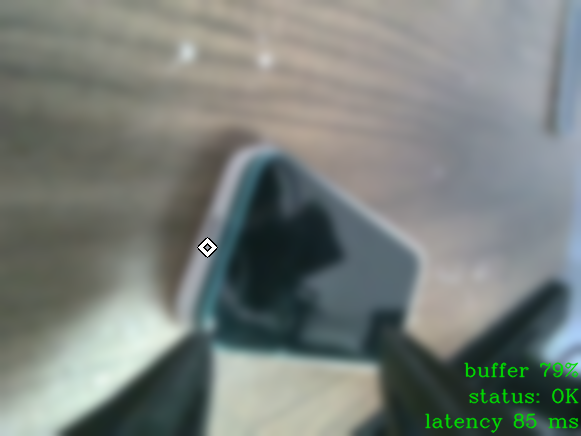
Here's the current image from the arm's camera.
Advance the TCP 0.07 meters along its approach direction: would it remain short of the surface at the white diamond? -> nope
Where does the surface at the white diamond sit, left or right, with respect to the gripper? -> I'd say left.
